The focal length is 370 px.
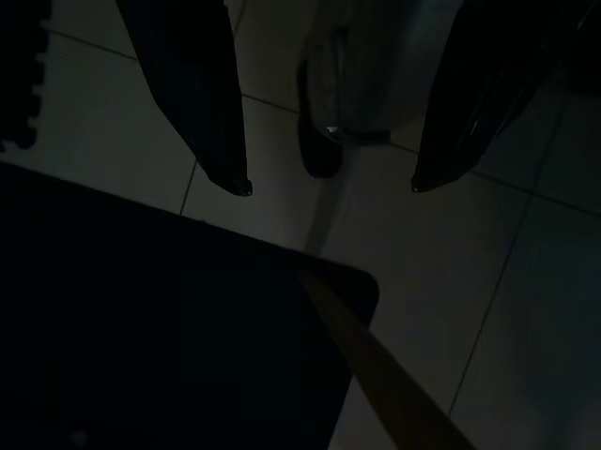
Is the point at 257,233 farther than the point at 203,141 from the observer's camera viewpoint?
Yes

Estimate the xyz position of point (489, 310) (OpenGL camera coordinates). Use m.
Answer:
(0.352, -0.149, -0.696)

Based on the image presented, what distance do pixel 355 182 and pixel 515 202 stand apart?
293mm

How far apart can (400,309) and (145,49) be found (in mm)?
678

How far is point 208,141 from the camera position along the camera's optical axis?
0.083m

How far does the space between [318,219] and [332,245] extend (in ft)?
0.171

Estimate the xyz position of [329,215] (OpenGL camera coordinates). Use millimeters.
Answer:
(49, 28, -663)

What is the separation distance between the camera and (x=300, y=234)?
667 millimetres

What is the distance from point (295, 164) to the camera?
0.650 metres

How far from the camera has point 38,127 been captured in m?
0.637

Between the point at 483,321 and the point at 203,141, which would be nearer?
the point at 203,141

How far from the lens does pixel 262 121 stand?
0.638m

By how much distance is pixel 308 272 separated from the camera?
67.7 cm

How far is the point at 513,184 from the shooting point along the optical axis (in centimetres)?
66.5

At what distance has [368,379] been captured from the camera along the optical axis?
1.244 feet

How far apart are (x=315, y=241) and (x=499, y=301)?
0.362 meters

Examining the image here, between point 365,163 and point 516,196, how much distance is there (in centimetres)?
28.2

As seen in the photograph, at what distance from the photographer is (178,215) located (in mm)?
662

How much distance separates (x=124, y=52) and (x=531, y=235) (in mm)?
782

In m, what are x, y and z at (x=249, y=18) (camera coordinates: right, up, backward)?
(-0.086, 0.351, -0.611)

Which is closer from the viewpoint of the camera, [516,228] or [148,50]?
[148,50]
